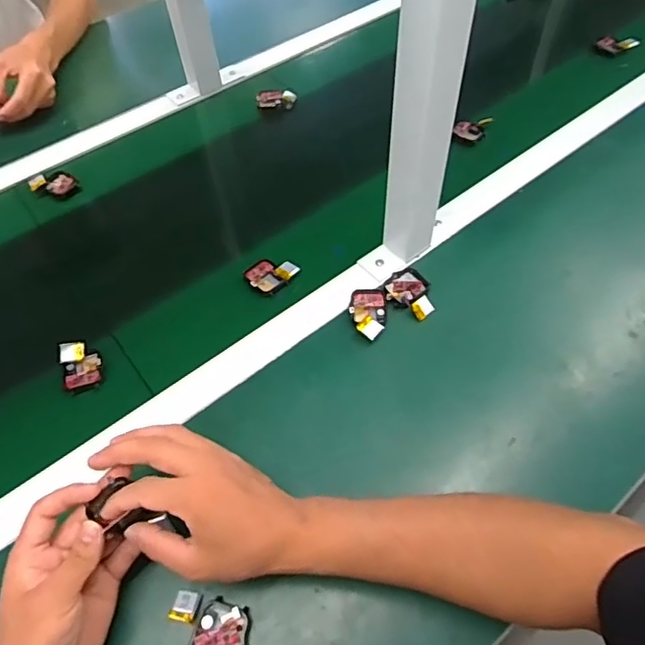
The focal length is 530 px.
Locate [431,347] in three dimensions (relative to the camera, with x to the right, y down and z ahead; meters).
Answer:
(0.108, 0.024, 0.522)

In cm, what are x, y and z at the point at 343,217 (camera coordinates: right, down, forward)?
(2.3, -11.4, 57.5)

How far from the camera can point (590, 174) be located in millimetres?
658

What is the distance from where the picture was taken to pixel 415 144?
46.8 cm

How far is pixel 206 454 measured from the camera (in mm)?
381

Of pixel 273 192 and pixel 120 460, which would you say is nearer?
pixel 120 460

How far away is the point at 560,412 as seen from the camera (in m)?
0.491

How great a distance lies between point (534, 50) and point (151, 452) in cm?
130.7

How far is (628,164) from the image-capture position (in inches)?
26.23

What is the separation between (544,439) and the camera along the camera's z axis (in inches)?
18.83

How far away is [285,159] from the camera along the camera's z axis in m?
0.904

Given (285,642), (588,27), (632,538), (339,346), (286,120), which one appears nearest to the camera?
(632,538)

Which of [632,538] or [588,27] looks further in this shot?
[588,27]

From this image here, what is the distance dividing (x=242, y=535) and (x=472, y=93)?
1223 mm

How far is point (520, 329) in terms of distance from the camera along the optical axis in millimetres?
529

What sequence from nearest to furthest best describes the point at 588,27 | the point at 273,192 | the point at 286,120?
1. the point at 286,120
2. the point at 273,192
3. the point at 588,27

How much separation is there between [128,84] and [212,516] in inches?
33.29

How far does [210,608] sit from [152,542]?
8.0cm

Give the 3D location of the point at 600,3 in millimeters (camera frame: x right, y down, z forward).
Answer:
(720, -827, 1342)

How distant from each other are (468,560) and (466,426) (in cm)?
13.9

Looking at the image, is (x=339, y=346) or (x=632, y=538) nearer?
(x=632, y=538)

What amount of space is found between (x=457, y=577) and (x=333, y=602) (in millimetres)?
103

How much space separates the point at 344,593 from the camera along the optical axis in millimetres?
413
